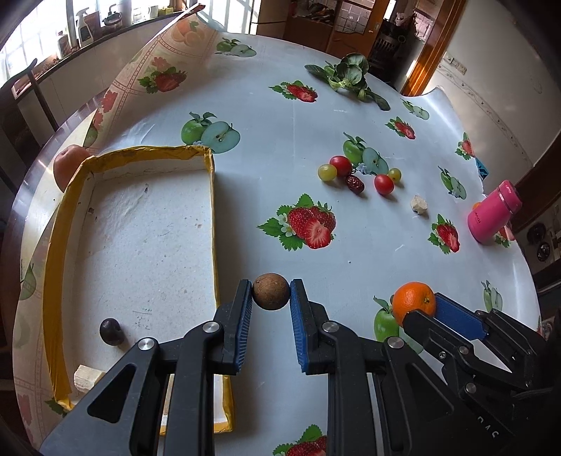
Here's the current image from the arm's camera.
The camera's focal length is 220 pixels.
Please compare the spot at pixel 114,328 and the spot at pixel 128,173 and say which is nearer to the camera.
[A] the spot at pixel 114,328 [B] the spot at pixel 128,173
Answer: A
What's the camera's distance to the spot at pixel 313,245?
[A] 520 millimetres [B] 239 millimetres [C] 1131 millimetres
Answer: B
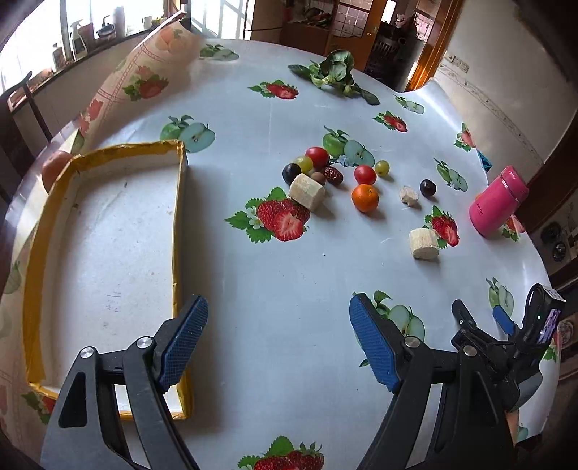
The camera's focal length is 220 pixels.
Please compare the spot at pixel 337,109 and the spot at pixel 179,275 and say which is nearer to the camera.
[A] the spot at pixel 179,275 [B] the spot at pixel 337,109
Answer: A
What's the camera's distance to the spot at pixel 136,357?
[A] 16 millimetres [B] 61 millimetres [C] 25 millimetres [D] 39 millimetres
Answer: B
